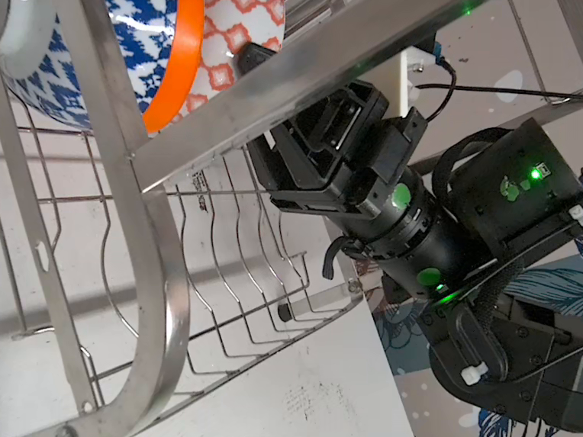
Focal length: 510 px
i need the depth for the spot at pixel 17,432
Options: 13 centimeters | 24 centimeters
24 centimeters
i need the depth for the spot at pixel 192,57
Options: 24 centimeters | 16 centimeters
24 centimeters
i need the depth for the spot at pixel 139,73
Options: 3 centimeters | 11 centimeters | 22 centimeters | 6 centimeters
22 centimeters
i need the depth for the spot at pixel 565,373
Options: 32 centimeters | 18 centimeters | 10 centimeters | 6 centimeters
32 centimeters
